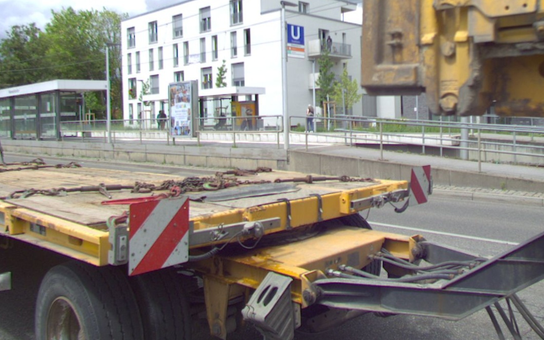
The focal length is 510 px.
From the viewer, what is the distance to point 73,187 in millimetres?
5331

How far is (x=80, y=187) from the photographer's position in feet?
17.6

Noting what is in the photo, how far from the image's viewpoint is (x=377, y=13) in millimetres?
1193

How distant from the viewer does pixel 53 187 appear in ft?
17.1

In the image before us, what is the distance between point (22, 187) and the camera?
17.5 feet

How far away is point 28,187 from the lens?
5.33 meters

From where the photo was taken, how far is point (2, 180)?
634 centimetres
